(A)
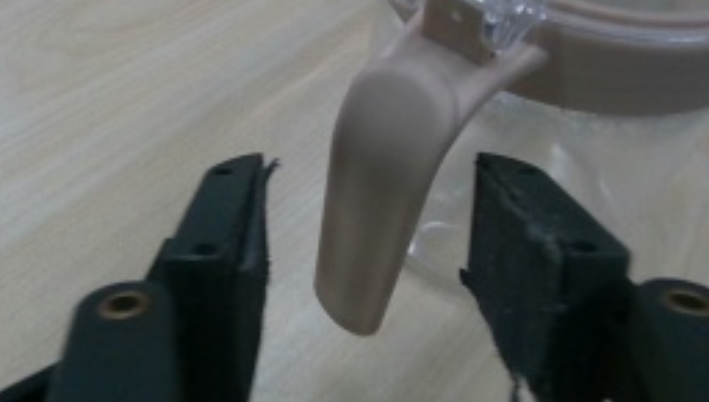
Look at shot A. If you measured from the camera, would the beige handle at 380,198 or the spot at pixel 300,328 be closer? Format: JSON {"estimate": "beige handle at 380,198"}
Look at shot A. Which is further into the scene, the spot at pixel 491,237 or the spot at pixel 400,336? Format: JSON {"estimate": "spot at pixel 400,336"}
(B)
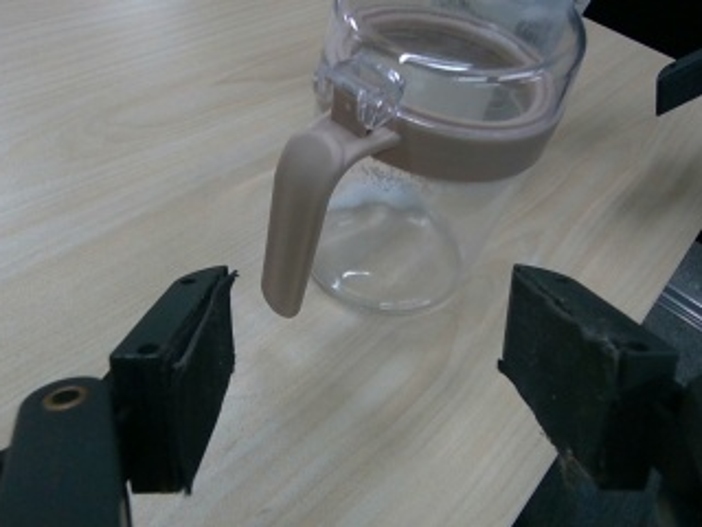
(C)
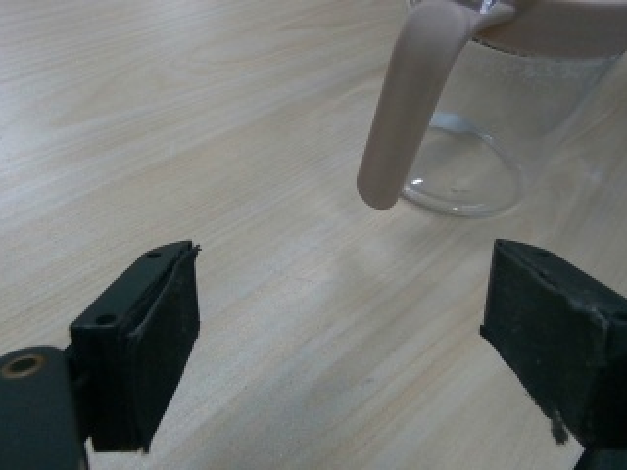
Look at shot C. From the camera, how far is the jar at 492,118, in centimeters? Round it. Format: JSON {"estimate_cm": 16}
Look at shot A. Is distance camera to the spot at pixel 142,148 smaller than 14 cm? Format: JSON {"estimate": false}
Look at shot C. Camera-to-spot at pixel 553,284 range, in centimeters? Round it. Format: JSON {"estimate_cm": 8}
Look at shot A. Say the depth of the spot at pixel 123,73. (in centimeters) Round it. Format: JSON {"estimate_cm": 21}
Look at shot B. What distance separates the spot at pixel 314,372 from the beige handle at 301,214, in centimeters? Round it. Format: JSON {"estimate_cm": 8}
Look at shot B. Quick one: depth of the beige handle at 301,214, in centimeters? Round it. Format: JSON {"estimate_cm": 13}
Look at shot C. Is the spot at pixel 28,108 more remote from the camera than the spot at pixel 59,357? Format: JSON {"estimate": true}
